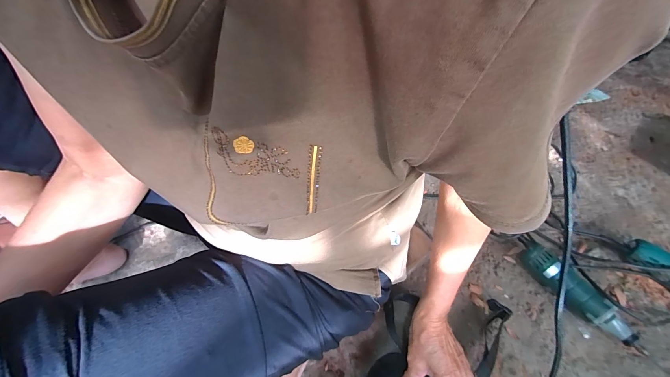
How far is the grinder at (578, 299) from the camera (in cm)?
50.7
